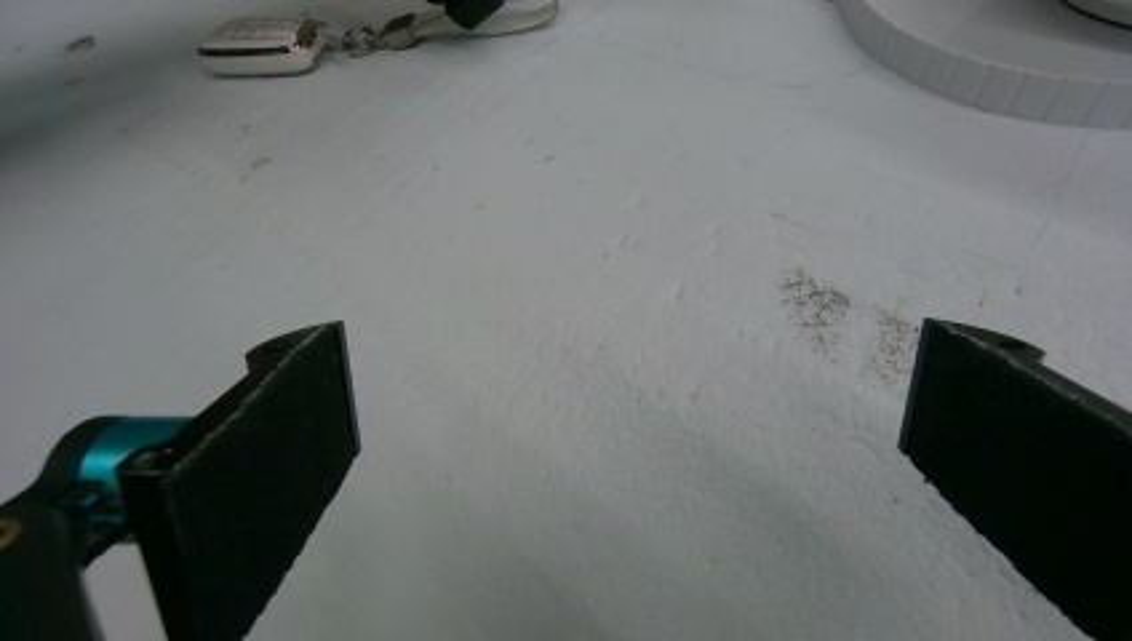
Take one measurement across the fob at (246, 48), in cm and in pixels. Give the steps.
Real span ≈ 6.4 cm
Endpoints: (198, 48), (321, 48)
Span in pixels = 321 − 198 = 123 px
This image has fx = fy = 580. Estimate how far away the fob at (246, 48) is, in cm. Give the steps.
Depth = focal length × real span / span in pixels = 580 × 6.4 / 123 = 30.2 cm
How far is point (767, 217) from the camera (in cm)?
18.0
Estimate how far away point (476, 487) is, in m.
0.141
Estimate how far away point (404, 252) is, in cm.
19.6
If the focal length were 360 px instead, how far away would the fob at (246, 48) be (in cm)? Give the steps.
Depth = focal length × real span / span in pixels = 360 × 6.4 / 123 = 18.7 cm
